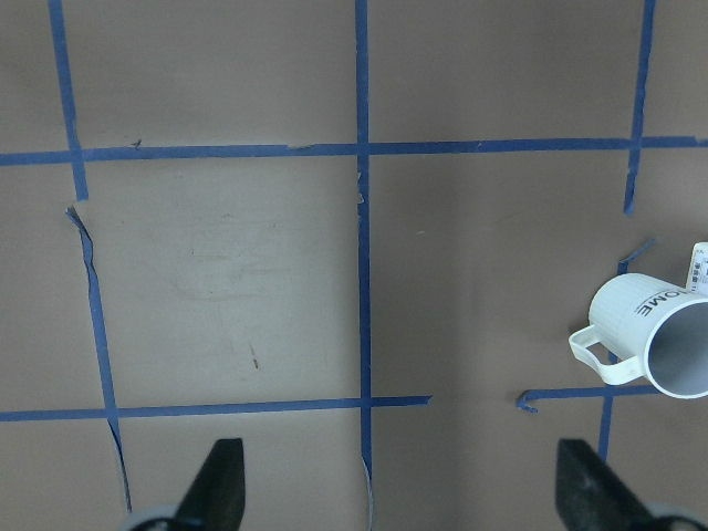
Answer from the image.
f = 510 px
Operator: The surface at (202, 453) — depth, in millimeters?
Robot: I'd estimate 497 mm.
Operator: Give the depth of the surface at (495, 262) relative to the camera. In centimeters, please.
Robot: It's about 46.8 cm away.
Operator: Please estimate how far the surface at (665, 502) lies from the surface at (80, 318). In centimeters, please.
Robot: I'd say 61.4 cm.
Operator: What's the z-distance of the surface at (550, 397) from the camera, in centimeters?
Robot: 50.3 cm.
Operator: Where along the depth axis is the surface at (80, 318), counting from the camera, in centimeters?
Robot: It's roughly 45.9 cm from the lens.
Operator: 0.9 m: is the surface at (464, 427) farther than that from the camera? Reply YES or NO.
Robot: NO.
